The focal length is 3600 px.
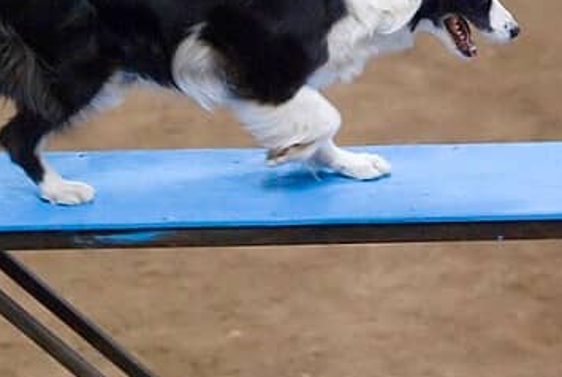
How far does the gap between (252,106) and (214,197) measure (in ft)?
0.61

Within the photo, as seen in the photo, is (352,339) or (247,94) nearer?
(247,94)

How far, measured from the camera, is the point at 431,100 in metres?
9.73

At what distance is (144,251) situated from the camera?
340 inches

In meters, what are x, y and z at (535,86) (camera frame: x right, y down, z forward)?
(0.70, -0.28, 9.85)

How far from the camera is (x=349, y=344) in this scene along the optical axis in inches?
319

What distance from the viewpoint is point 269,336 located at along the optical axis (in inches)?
319

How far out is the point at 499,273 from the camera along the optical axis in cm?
852

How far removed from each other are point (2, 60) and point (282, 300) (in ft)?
10.0

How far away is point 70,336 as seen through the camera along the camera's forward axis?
8.27 meters

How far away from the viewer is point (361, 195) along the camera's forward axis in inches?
218

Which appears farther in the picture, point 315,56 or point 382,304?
point 382,304

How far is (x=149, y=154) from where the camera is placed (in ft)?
19.7

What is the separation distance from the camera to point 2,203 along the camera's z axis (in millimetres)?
5520

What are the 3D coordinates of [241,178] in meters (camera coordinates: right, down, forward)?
(-0.06, -0.02, 5.72)

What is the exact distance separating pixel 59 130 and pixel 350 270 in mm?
3208

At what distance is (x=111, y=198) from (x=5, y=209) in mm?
177

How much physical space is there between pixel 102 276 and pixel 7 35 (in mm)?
3208

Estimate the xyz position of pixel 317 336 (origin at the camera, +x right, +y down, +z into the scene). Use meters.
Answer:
(0.08, 0.33, 8.12)

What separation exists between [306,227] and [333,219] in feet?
0.14

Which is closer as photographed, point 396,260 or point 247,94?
point 247,94
